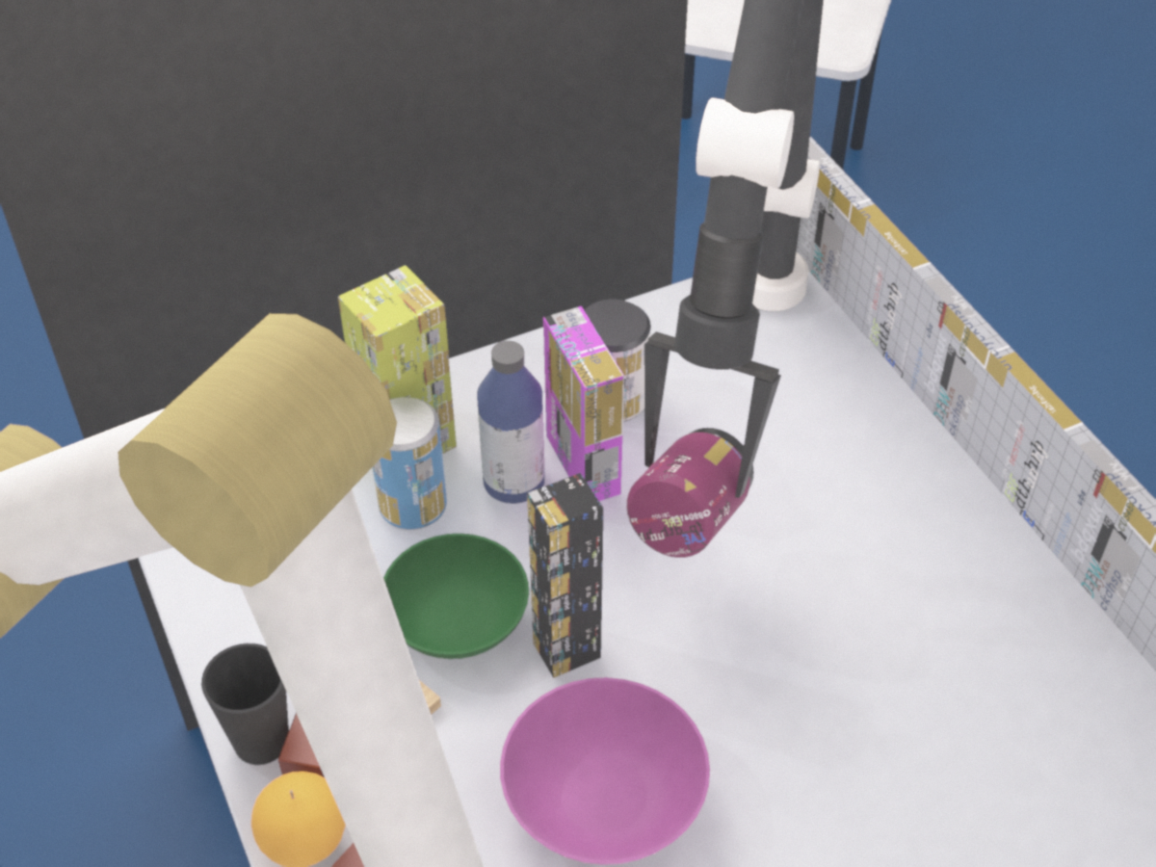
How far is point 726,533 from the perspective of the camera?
4.859 feet

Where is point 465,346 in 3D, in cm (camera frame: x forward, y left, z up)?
(206.6, 14.9, 11.6)

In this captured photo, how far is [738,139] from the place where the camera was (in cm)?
116.6

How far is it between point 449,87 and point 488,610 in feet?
2.157

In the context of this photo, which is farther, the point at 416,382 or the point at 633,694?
the point at 416,382

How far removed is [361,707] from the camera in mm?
741

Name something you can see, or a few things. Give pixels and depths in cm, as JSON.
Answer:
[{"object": "bottle", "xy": [511, 426], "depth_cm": 142.4}, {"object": "bowl", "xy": [457, 594], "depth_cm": 142.8}]

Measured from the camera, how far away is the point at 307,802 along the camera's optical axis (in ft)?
3.985

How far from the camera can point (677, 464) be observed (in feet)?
4.292

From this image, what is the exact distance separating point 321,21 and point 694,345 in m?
0.638

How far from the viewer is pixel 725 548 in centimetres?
146.9

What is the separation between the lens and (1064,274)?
307.0cm

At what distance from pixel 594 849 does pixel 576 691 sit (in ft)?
0.437

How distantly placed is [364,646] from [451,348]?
1354 mm

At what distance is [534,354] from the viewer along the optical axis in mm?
1644

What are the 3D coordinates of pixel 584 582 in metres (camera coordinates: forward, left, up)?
(1.289, -0.005, -0.124)

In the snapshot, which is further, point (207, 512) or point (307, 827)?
point (307, 827)

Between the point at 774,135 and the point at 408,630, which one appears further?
the point at 408,630
